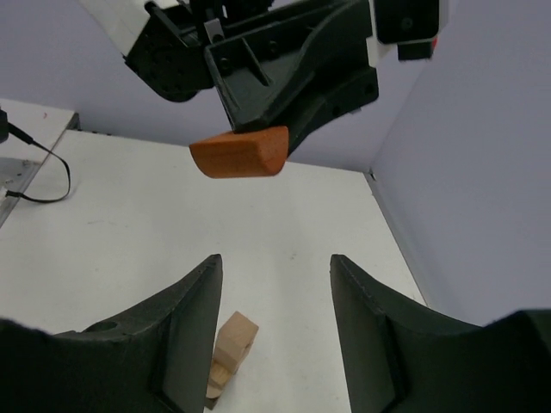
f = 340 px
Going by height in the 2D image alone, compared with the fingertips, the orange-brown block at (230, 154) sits higher.
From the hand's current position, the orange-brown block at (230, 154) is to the left.
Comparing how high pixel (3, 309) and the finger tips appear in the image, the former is lower.
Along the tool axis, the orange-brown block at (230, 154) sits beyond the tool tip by 3 cm.
